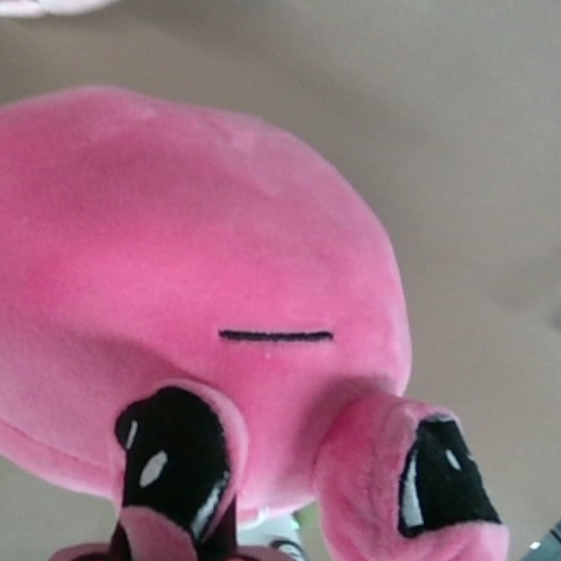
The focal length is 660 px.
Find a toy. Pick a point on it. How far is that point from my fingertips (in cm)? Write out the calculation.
Where the fingertips would meet: at (181, 543), depth ≈ 16.4 cm
Toy: at (136, 288), depth ≈ 16.7 cm
Forward = object depth − fingertip depth = 16.7 − 16.4 = 0.3 cm
Right of the fingertips ≈ -1.1 cm
Down from the fingertips ≈ -6.4 cm
Total distance = √(forward² + right² + down²) = √(0.3² + (-1.1)² + (-6.4)²) = 6.5 cm
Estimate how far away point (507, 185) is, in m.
0.69
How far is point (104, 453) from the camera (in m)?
0.16
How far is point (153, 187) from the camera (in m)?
0.18
